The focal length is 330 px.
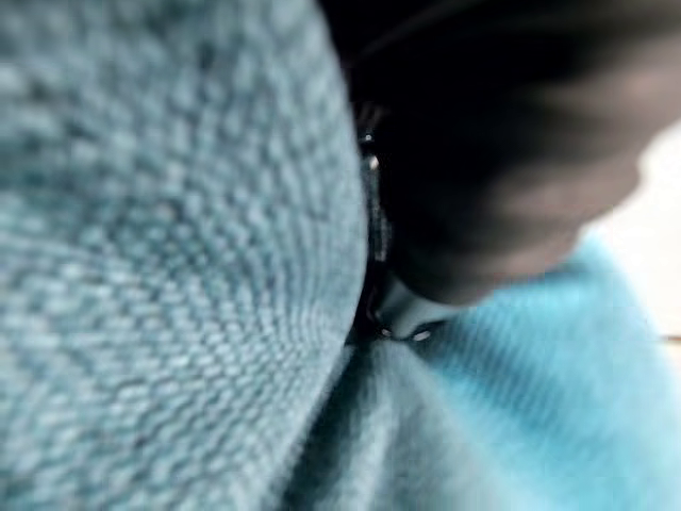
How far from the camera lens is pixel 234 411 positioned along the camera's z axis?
0.077 metres

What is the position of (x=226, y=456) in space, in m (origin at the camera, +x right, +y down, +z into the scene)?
(-0.027, 0.040, 0.075)

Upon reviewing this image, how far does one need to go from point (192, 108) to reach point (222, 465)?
7.3 centimetres

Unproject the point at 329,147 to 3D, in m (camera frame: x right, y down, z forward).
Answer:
(-0.004, -0.029, 0.076)

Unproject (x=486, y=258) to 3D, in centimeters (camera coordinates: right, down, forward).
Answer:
(2.9, -0.3, 7.0)

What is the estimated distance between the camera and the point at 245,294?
0.078m

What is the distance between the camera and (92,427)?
6.0 centimetres

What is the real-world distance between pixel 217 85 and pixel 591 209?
7.3 cm

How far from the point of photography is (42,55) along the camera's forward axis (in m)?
0.052

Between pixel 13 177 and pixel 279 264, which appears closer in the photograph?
pixel 13 177

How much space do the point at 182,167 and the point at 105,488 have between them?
6.0 centimetres

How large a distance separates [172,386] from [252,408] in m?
0.019

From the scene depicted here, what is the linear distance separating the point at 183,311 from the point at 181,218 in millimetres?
19

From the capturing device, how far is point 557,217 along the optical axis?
0.205 ft

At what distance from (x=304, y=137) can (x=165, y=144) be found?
0.090 feet

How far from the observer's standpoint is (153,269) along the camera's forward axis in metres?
0.068

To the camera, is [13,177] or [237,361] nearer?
[13,177]

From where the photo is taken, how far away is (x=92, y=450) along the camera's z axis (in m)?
0.059

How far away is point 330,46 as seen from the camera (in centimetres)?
6.9

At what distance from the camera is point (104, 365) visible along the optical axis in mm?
62
